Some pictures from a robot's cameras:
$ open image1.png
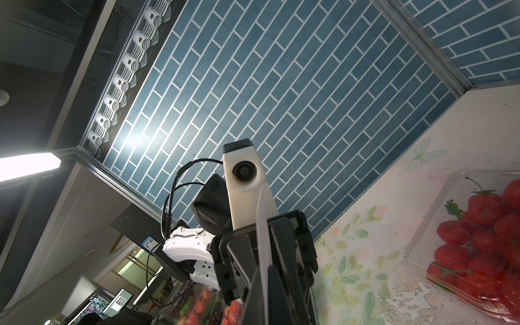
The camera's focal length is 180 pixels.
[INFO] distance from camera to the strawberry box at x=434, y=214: 332 mm
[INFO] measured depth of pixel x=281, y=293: 73 mm
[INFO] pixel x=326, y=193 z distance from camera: 700 mm
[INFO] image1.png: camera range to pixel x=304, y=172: 687 mm
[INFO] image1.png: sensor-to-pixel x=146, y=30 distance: 605 mm
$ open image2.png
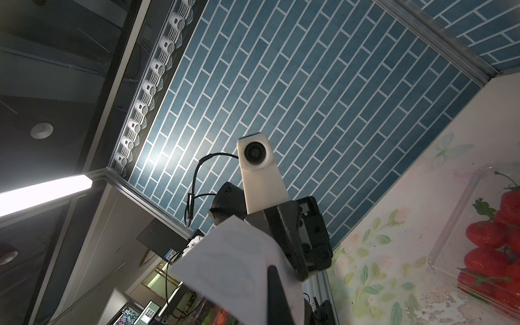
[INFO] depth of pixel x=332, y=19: 564 mm
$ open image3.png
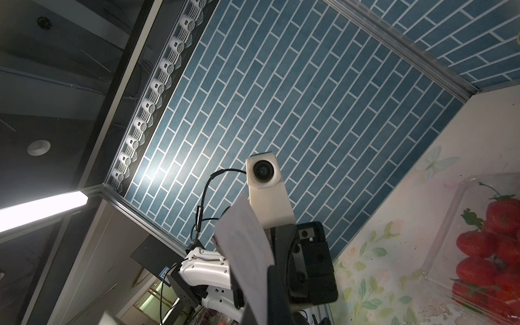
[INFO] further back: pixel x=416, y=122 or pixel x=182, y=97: Pixel x=182, y=97
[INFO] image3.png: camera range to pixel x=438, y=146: 530 mm
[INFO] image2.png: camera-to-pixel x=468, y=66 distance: 514 mm
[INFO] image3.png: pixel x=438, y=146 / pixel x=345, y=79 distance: 330 mm
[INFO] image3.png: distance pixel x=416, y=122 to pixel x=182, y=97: 827 mm
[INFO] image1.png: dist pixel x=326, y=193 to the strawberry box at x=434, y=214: 375 mm
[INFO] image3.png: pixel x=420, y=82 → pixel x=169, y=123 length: 891 mm
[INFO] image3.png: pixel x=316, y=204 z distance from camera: 683 mm
